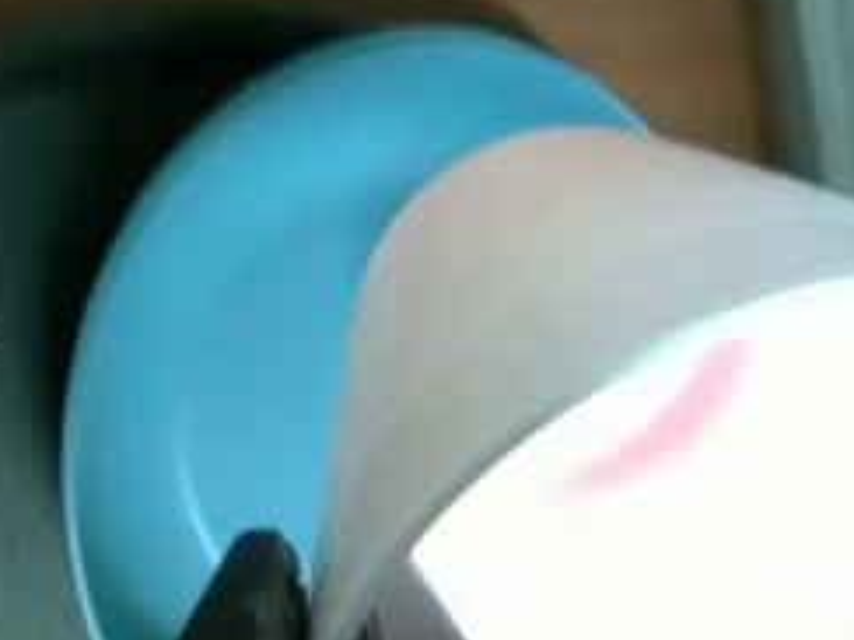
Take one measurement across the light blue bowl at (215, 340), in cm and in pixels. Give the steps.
Physical size ≈ 16.4 cm
Edge pixels: (78, 577), (487, 35)
Apparent size = sqrt((487 - 78)^2 + (577 - 35)^2) = 679 px
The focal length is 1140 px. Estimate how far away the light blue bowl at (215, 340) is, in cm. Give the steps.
Distance = focal length * physical size / apparent size = 1140 * 16.4 / 679 = 27.5 cm
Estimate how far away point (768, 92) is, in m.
0.407
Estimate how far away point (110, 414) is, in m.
0.266
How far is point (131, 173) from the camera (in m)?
0.295
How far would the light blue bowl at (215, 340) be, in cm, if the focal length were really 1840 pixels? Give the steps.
Distance = focal length * physical size / apparent size = 1840 * 16.4 / 679 = 44.4 cm
